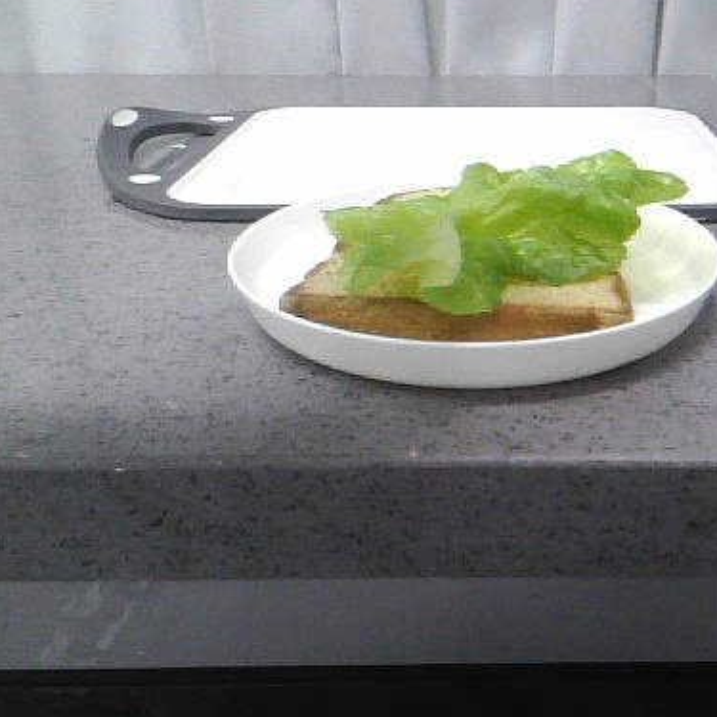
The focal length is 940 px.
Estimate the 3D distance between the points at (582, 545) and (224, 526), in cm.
10.2
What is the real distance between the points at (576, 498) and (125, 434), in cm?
13.1
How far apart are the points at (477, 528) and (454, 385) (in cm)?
4.4
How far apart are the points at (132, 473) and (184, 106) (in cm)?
67.2
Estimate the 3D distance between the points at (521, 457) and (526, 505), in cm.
1.4
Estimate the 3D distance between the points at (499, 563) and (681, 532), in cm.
5.3
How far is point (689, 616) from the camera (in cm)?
30.6
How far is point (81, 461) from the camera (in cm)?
26.1
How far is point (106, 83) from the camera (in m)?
0.857
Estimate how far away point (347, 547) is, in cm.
26.9
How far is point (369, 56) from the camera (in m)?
0.837
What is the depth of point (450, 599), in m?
0.302
